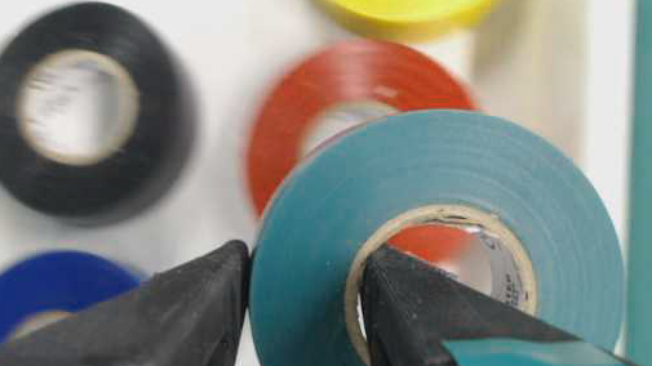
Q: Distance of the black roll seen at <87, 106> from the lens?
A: Roughly 26.7 cm
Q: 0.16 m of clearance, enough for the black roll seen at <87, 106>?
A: Yep
